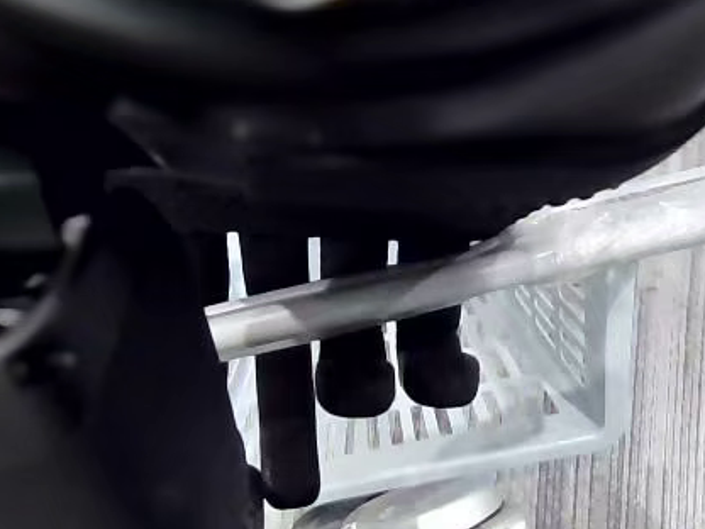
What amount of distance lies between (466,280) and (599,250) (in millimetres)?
27

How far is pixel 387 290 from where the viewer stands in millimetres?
102

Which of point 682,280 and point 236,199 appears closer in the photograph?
point 236,199

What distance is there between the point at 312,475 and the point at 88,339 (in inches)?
3.43

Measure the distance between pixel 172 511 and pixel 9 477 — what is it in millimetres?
19

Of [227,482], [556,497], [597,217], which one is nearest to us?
[227,482]

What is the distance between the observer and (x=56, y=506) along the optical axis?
50 millimetres

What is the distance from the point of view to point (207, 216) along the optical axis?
69mm

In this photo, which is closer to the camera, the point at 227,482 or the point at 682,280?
the point at 227,482

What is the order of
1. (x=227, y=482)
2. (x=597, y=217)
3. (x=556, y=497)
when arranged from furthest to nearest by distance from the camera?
1. (x=556, y=497)
2. (x=597, y=217)
3. (x=227, y=482)

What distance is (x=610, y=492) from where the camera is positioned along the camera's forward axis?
0.52 meters

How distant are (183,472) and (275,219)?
35mm

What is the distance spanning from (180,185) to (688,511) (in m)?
0.64

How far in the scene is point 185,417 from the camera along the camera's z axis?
0.06 m

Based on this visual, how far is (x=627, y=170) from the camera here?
6.7 cm

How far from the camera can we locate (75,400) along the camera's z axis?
0.05 metres

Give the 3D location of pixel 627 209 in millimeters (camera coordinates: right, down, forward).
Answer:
(56, -11, 104)

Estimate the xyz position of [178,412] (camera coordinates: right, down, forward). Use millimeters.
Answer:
(-21, 18, 60)

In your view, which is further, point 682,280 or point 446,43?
point 682,280

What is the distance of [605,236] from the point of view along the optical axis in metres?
0.10

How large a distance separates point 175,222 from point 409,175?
3.0 centimetres

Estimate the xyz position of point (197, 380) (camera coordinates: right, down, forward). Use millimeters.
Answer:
(-20, 15, 64)

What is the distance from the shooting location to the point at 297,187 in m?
0.06
